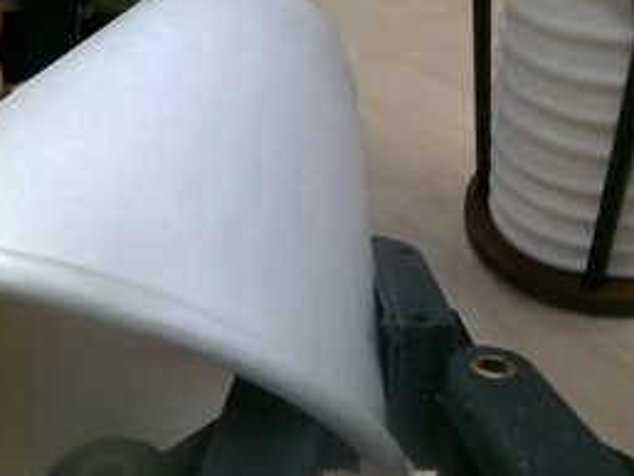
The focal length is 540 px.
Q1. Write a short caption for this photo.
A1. Gripper close to a smooth white cup-like object

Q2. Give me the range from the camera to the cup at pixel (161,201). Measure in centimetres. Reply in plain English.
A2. It's 6.4 cm away.

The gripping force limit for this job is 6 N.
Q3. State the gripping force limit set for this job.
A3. 6 N

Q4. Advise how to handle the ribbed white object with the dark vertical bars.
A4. Gently, without squeezing the ribbed part

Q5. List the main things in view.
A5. White cup-like object, dark gripper, ribbed lantern-like object, light wooden surface

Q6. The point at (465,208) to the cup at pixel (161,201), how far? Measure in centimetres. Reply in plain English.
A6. The distance is about 20.1 cm.

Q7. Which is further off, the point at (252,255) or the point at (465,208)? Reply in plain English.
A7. Farther: the point at (465,208)

